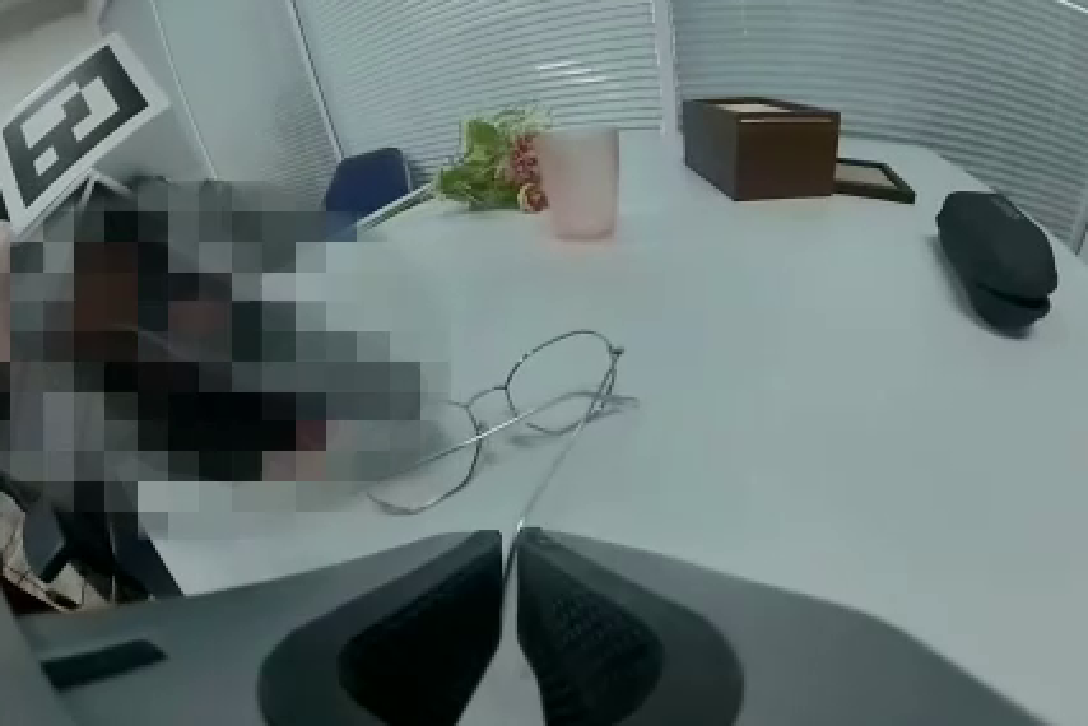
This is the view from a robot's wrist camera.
Tell me how far into the scene the pink cup at pixel (577, 161) sits, measured from the camera. Tell me briefly. Close to 30.4 centimetres.
How far away from the viewer does the brown box at pixel (758, 146) sit? Answer in a sentence. The brown box at pixel (758, 146) sits about 33.8 centimetres away.
Measure the width of the pink cup at pixel (577, 161) from the image. Answer in a sentence. It's about 6.8 centimetres across.
